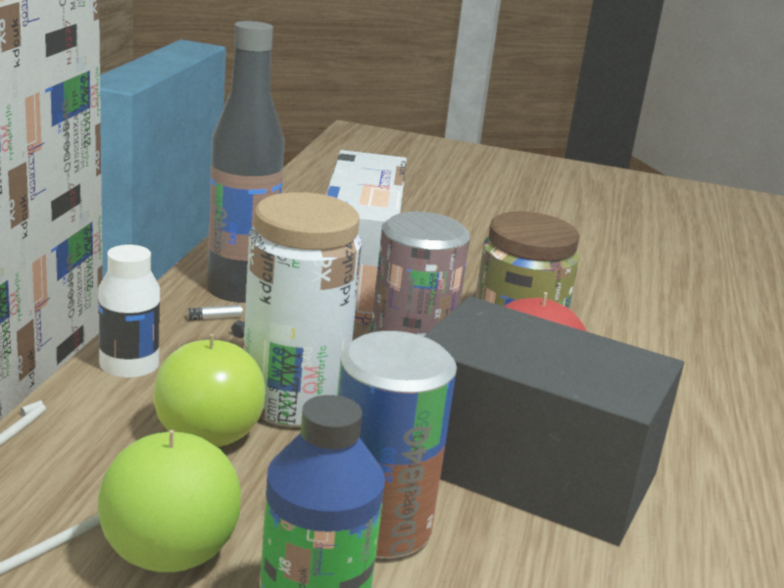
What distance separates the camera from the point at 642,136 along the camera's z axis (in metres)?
4.338

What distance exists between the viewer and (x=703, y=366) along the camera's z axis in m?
0.896

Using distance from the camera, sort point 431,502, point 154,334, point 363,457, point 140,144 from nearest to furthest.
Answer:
point 363,457 → point 431,502 → point 154,334 → point 140,144

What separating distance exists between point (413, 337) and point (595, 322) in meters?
0.369

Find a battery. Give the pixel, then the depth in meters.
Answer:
[214,313], 0.873 meters

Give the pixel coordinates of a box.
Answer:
(554,416)

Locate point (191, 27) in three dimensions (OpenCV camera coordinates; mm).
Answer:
(-690, -916, 3648)

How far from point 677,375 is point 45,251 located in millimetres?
1022

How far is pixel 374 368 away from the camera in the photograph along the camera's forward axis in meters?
0.584

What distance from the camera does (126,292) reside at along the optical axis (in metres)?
0.756

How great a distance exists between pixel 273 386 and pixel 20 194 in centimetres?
77.6

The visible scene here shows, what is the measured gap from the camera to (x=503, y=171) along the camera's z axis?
131.7 cm

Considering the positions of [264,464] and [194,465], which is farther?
[264,464]

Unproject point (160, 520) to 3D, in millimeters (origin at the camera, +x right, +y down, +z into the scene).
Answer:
(-122, 120, 558)

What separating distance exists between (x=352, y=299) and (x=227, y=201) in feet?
0.668

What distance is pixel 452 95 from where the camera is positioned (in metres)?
3.717

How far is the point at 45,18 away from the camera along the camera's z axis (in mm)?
1342

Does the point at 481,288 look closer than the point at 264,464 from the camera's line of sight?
No

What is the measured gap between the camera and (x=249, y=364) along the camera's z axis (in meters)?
0.699
